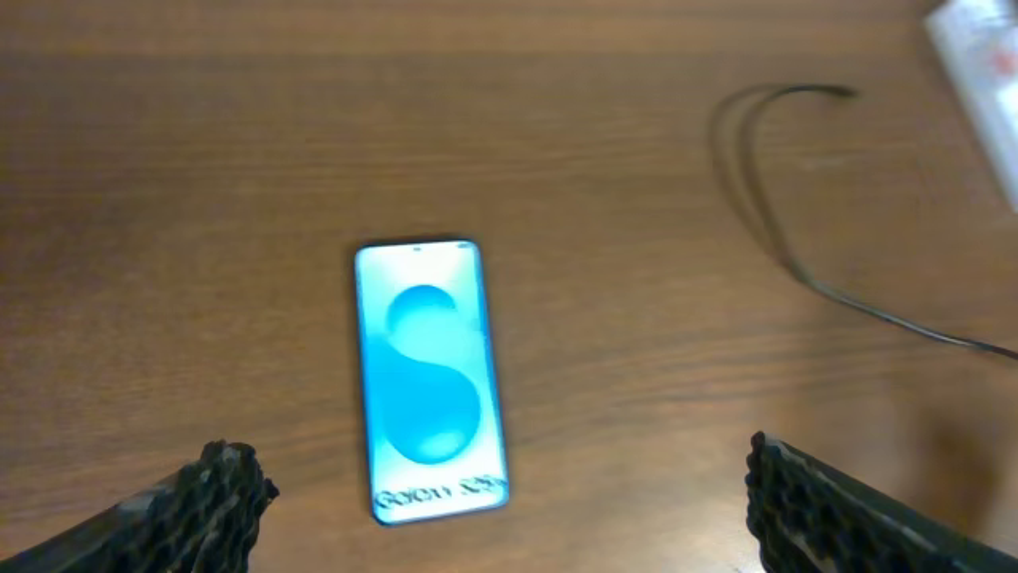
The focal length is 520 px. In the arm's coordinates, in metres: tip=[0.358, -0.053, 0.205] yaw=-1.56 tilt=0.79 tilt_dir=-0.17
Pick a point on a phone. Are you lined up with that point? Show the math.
Phone: at (433, 416)
Spot straight below the gripper: (438, 461)
Error right in the image: about -0.004 m
Error up in the image: about 0.024 m
Image right, in the arm's axes = (cos(yaw), sin(yaw)) = (cos(-1.56), sin(-1.56)) = (0.011, -1.000)
Image up, in the arm's axes = (-sin(yaw), cos(yaw)) = (1.000, 0.011)
Move = error right * image right + error up * image up = -0.004 * (0.011, -1.000) + 0.024 * (1.000, 0.011) = (0.024, 0.004) m
Target = tip + move = (0.358, -0.053) + (0.024, 0.004) = (0.382, -0.049) m
Length of the move = sqrt(0.024^2 + 0.004^2) = 0.024 m
Lined up (within 0.02 m)? 0.024 >= 0.02, so no
